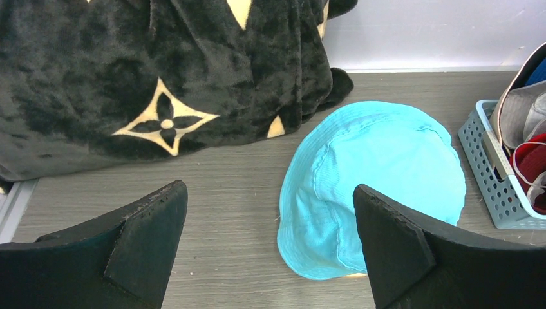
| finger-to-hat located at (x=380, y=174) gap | 12.9 cm |
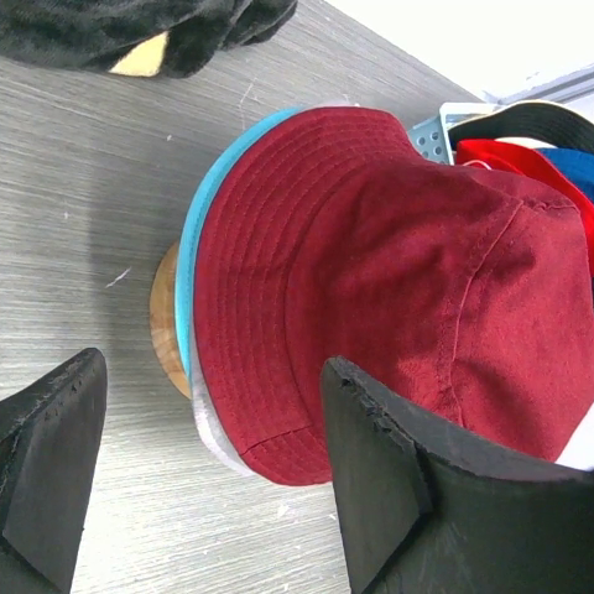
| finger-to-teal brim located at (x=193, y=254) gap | 14.3 cm |
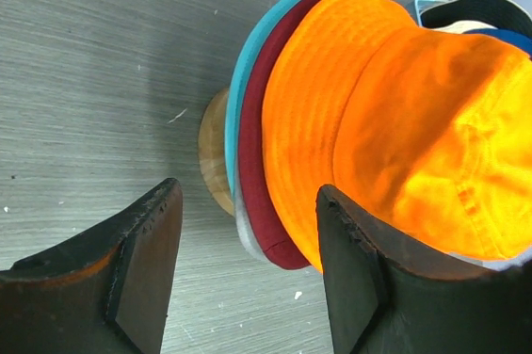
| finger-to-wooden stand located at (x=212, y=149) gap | 23.2 cm |
